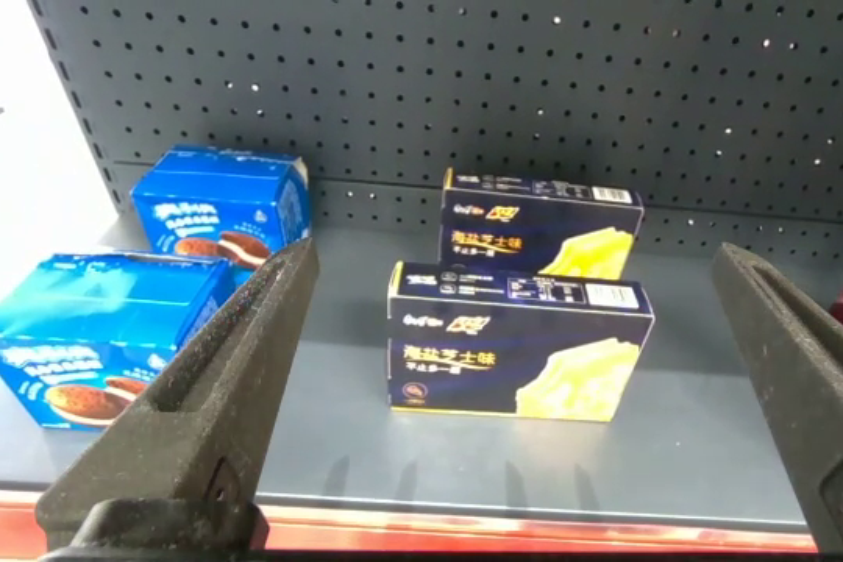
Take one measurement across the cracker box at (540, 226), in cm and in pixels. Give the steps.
Physical size ~ 15.6 cm
Endpoints: (443, 216), (634, 237)
Size in the image = sqrt((634 - 443)**2 + (237 - 216)**2) = 192 px
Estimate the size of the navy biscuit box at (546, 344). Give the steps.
Physical size ~ 15.9 cm
Endpoints: (388, 334), (641, 351)
Size in the image = sqrt((641 - 388)**2 + (351 - 334)**2) = 254 px
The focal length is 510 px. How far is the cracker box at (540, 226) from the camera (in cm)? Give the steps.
Distance from the camera = focal length * physical size / size in the image = 510 * 15.6 / 192 = 41.4 cm
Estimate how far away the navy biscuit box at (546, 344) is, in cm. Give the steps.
Distance from the camera = focal length * physical size / size in the image = 510 * 15.9 / 254 = 31.9 cm
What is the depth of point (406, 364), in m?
0.327
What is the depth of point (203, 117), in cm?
49.0
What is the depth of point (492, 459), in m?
0.334
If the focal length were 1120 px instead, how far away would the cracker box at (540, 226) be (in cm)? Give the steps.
Distance from the camera = focal length * physical size / size in the image = 1120 * 15.6 / 192 = 91.0 cm
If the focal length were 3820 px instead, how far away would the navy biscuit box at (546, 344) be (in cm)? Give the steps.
Distance from the camera = focal length * physical size / size in the image = 3820 * 15.9 / 254 = 239.1 cm
